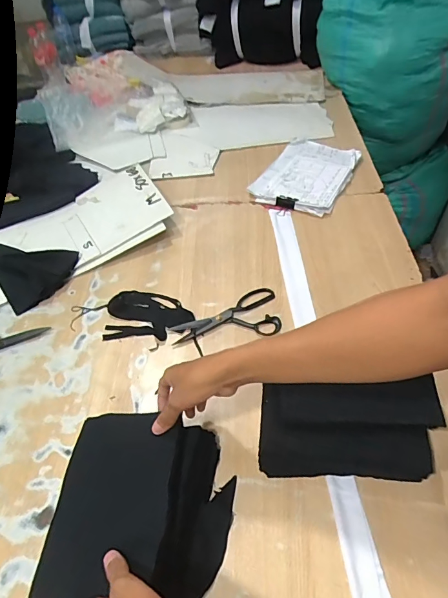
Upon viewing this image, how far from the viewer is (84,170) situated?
112.8cm

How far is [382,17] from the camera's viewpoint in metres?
1.180

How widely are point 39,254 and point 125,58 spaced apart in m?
1.033

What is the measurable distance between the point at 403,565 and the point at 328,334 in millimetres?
331

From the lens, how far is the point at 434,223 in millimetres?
1845

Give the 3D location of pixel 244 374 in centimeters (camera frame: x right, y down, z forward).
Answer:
(2.5, 8.9, 46.5)

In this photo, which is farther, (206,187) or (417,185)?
(417,185)

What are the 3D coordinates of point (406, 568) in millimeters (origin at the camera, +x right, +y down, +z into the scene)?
(229, 339, 492)

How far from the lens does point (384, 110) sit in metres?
1.322

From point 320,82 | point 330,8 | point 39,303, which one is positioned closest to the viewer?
point 39,303

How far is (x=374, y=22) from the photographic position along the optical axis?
1.200 meters

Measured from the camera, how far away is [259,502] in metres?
0.557

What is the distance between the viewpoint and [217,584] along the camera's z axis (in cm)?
49.6

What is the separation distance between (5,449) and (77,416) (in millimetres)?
118

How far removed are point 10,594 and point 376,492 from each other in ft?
1.661

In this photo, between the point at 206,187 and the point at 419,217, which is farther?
the point at 419,217

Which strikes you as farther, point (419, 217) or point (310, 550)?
point (419, 217)

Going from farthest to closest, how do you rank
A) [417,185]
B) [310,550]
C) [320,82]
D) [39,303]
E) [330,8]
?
[417,185]
[320,82]
[330,8]
[39,303]
[310,550]

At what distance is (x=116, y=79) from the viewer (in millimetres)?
1464

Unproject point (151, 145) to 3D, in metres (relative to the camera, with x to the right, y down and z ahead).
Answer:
(-0.230, -0.485, 1.236)

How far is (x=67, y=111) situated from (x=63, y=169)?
289mm

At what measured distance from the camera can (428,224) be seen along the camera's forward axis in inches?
71.44

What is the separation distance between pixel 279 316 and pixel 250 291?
84 mm
